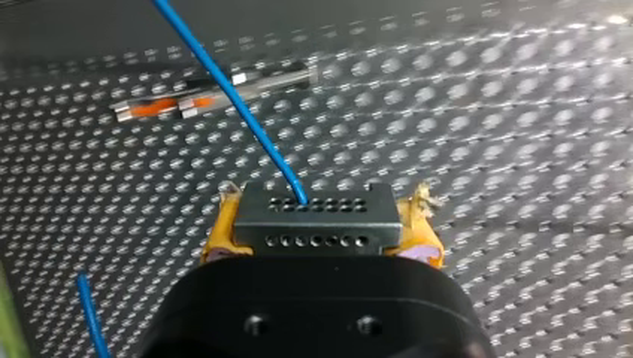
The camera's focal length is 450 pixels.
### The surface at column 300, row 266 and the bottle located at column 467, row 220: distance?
not in frame

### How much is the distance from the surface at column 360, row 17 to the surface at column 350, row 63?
around 2.9 cm

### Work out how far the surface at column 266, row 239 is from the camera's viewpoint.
around 11.6 cm

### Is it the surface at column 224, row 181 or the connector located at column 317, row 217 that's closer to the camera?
the connector located at column 317, row 217

